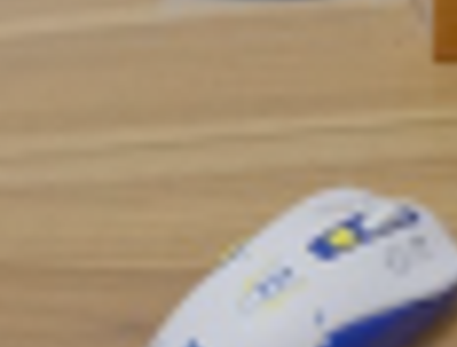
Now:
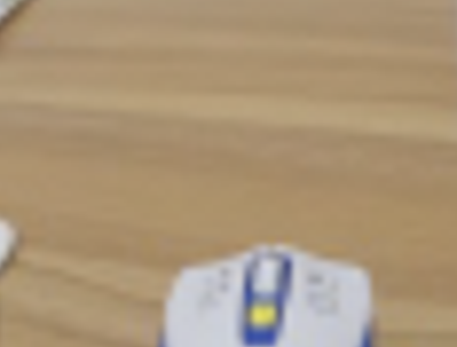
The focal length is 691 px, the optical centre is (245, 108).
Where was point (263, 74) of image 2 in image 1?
[7, 6]
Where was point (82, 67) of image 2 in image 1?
out of view
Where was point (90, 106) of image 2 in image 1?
out of view
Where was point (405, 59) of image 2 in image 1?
out of view
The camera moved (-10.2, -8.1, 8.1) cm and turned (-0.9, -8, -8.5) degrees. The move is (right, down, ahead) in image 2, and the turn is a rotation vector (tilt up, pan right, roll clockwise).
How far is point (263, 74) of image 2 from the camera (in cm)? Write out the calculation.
Match in image 1: (7, 6)
Lens distortion: too large to triangulate
Depth ≈ 41.0 cm
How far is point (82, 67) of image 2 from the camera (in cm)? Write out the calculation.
Match in image 1: out of view, so can't triangulate
Depth ≈ 43.3 cm
